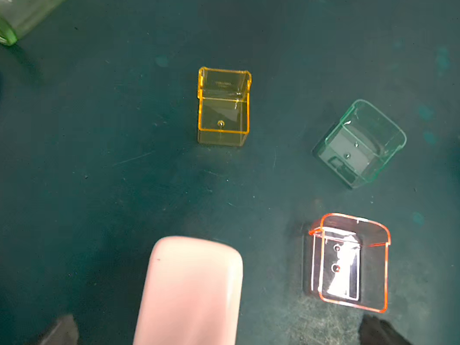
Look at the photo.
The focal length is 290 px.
The remaining forward travel before the fingers are even with the pink sharpener seen at 191,306 is 4.4 centimetres.
Lining my fingers up with the pink sharpener seen at 191,306 takes a sideways move of 1.5 centimetres to the left.
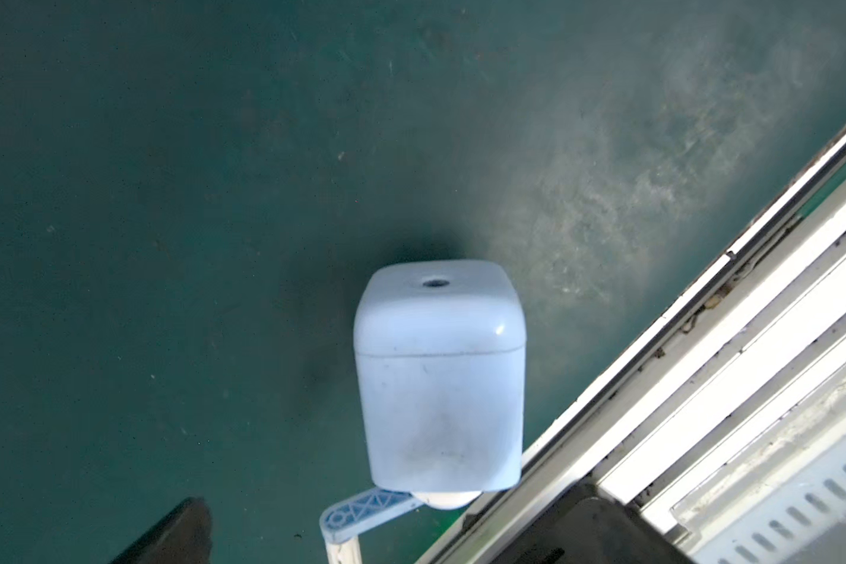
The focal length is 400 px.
The remaining forward travel before the fingers are even with the pale blue plastic pencil sharpener seen at 438,382 is 3.1 centimetres.
Lining my fingers up with the pale blue plastic pencil sharpener seen at 438,382 takes a sideways move of 0.9 centimetres to the right.
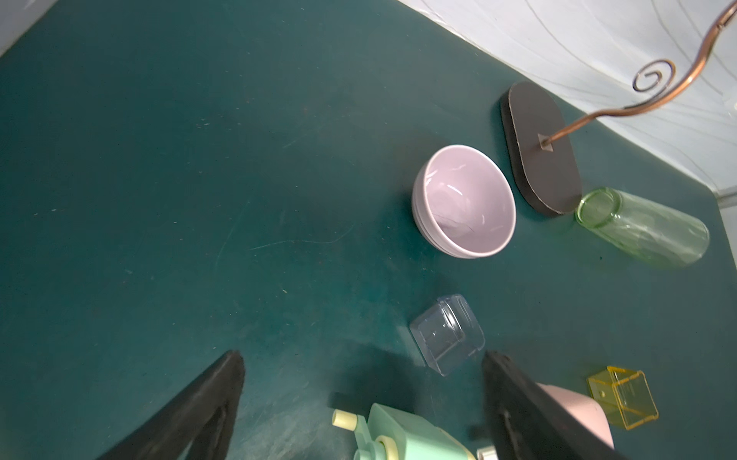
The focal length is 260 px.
The remaining forward travel before the fingers are even with the yellow tray seen at 622,398 is 13.6 centimetres.
Lining my fingers up with the yellow tray seen at 622,398 takes a sideways move of 32.9 centimetres to the right.
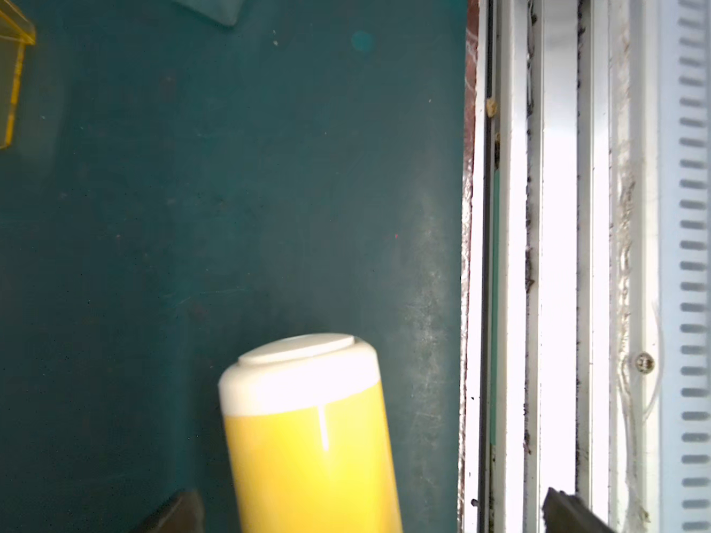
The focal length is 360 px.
Lining my fingers up with the yellow sharpener seen at 313,472 takes a sideways move of 1.6 centimetres to the left.
